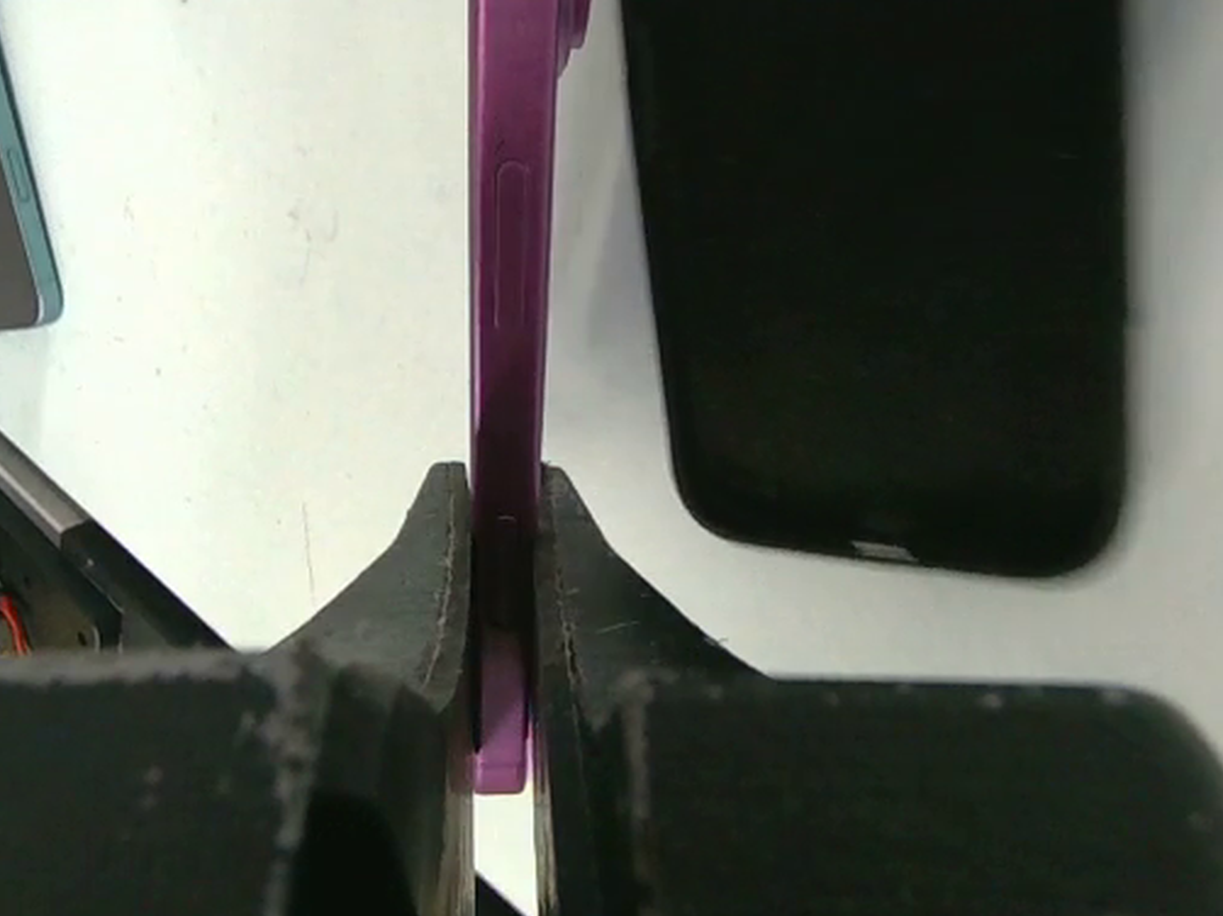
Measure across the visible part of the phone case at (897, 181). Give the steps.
True size: about 7.8 cm
Edges: (639, 181), (1124, 181)
Size in pixels = 1124 - 639 = 485 px
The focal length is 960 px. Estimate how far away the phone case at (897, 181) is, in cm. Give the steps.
Distance from the camera = focal length * true size / size in pixels = 960 * 7.8 / 485 = 15.4 cm
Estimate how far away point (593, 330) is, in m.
0.201
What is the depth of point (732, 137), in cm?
16.9
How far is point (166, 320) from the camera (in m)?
0.296
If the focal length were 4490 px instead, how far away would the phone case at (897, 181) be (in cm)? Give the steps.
Distance from the camera = focal length * true size / size in pixels = 4490 * 7.8 / 485 = 72.2 cm
